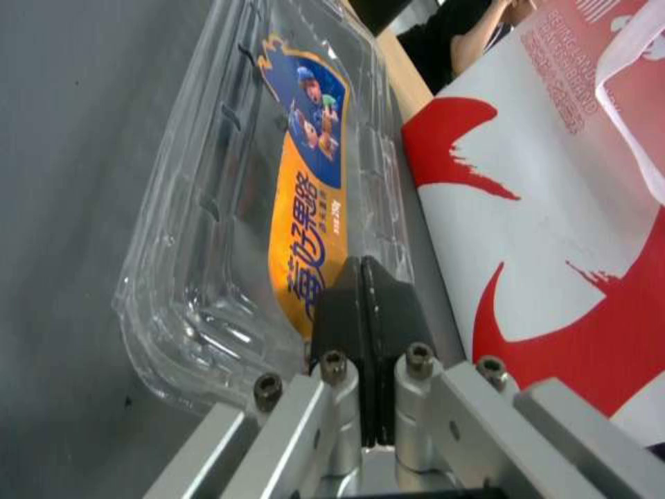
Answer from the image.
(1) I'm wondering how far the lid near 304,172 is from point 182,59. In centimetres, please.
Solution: 7.5 centimetres
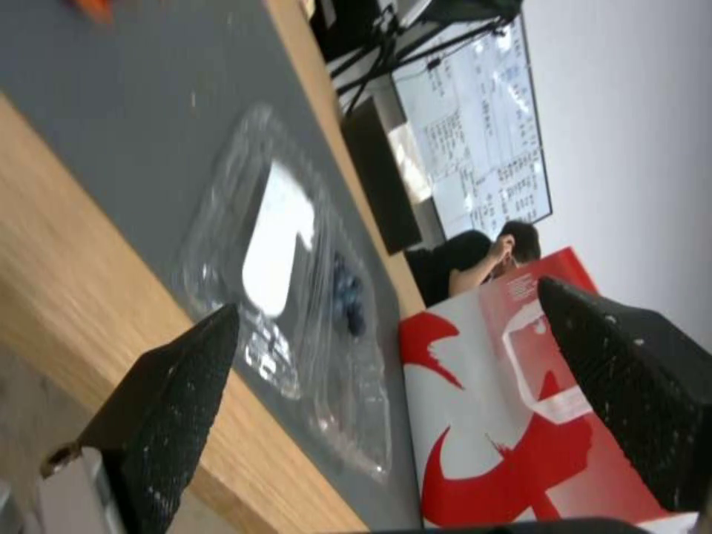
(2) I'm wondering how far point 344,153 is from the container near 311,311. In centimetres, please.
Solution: 39.5 centimetres
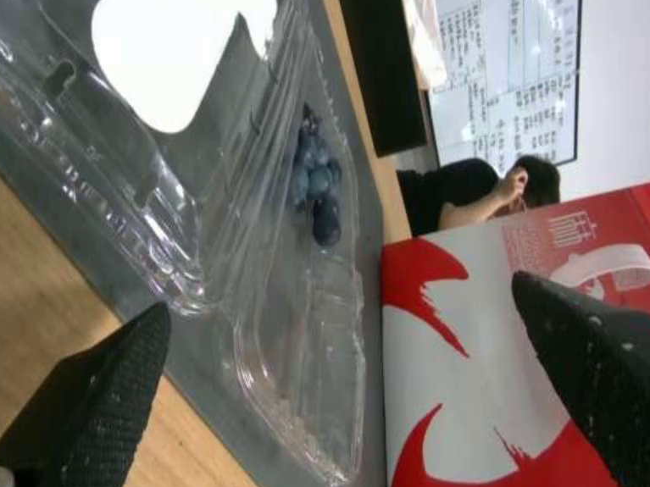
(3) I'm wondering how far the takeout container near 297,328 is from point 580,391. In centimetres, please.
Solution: 17.0 centimetres
